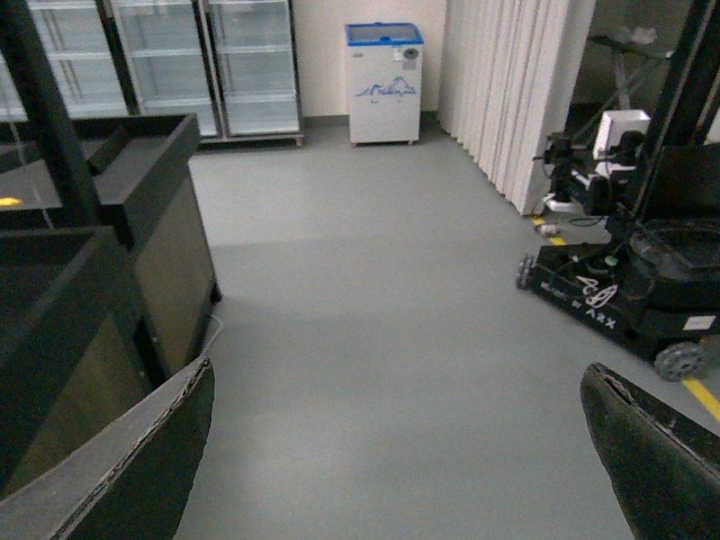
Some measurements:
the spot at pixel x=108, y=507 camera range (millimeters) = 65
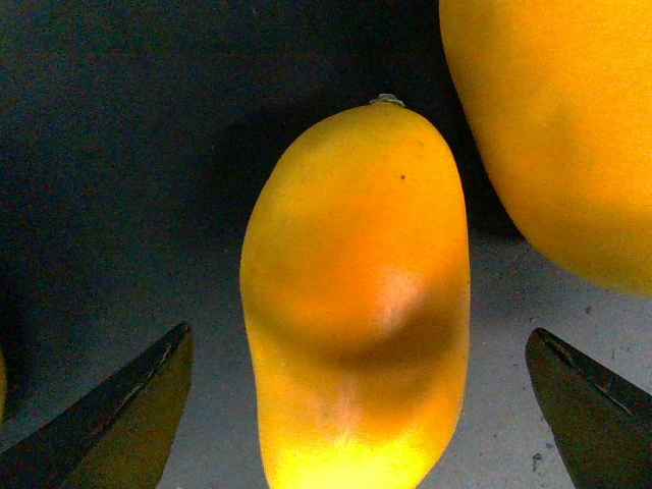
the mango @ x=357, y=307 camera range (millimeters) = 83
